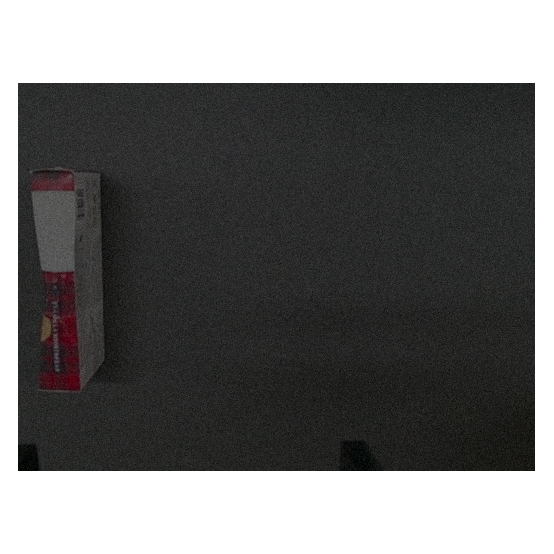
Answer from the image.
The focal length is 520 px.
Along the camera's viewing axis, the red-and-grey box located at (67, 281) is 441 millimeters out.
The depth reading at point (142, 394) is 564 millimeters.
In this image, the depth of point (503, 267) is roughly 579 millimeters.
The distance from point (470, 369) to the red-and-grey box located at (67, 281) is 440 millimeters.
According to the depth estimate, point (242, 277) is 554 millimeters from the camera.
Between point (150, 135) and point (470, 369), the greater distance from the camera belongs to point (470, 369).
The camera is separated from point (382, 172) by 548 millimeters.
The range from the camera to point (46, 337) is 457 millimeters.
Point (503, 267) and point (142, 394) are 418 millimeters apart.
